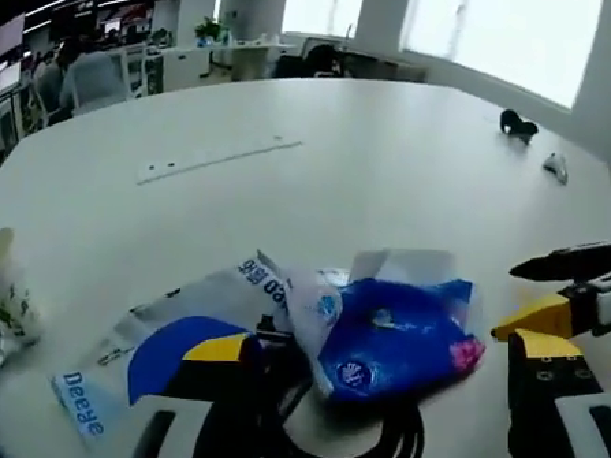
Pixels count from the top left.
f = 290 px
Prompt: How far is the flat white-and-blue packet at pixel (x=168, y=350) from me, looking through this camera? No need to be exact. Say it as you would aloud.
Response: One hundred seventy-four millimetres

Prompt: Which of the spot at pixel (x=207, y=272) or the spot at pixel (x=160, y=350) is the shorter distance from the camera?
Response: The spot at pixel (x=160, y=350)

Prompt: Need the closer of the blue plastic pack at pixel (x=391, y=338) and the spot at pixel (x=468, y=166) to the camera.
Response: The blue plastic pack at pixel (x=391, y=338)

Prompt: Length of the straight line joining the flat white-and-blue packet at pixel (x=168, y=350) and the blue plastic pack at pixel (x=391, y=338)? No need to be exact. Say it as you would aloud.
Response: One hundred fifty-two millimetres

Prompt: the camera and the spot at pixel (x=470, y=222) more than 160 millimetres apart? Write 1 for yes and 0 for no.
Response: 1

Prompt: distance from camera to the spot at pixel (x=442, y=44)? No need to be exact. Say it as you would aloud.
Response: Two thousand seventeen millimetres

